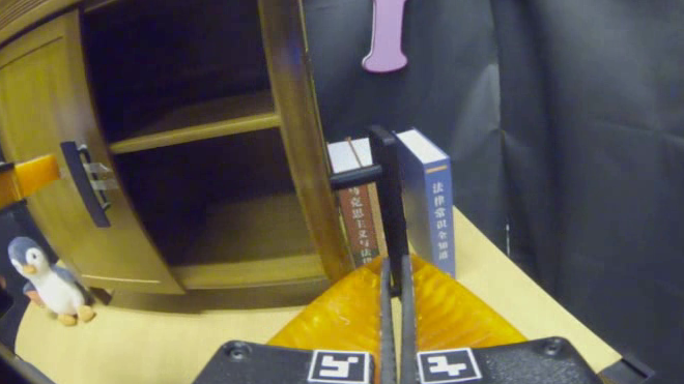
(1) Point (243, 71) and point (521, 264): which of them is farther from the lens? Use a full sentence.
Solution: Looking at point (243, 71) and point (521, 264), the one further back is point (521, 264).
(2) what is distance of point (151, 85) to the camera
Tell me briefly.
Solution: The camera depth at point (151, 85) is 0.585m.
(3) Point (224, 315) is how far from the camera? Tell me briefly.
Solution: Along the camera's viewing axis, point (224, 315) is 0.582m out.
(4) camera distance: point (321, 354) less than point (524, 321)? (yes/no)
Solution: Yes
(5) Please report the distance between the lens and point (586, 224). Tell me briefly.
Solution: The estimated depth of point (586, 224) from the camera is 0.637m.
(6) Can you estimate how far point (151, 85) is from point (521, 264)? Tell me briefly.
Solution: The distance separating point (521, 264) and point (151, 85) is roughly 1.300m.
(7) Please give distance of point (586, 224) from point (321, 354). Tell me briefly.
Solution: Point (586, 224) and point (321, 354) are 0.806m apart.
